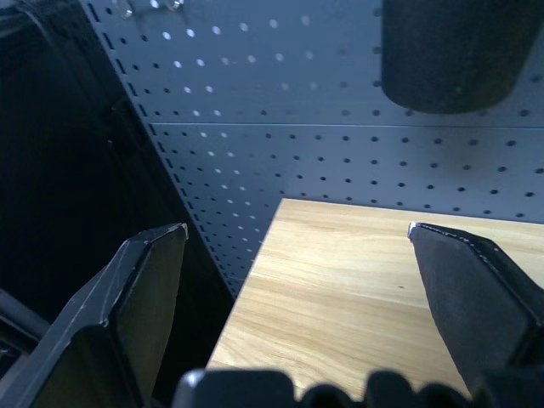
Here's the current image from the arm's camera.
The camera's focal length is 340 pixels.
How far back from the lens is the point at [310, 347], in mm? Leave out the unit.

259

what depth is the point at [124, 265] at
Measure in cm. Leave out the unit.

7.1

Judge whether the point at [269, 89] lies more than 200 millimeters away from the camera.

yes

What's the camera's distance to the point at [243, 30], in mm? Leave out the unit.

260

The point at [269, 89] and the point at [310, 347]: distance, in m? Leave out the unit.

0.216

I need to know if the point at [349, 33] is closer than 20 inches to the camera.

yes

